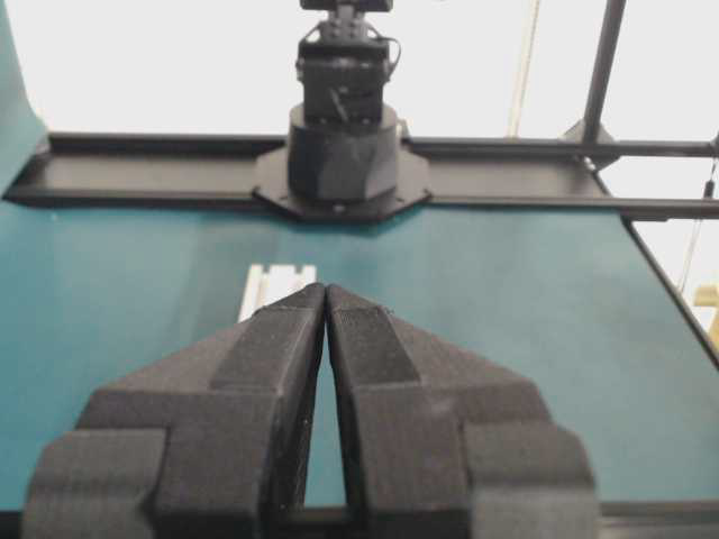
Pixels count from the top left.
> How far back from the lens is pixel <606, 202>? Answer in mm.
795 mm
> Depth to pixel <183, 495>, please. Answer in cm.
7.9 cm
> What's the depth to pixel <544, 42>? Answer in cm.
100.9 cm
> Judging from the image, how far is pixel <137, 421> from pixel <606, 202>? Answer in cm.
77.7 cm
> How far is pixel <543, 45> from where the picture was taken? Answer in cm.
101.2 cm
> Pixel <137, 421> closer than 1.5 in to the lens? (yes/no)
no
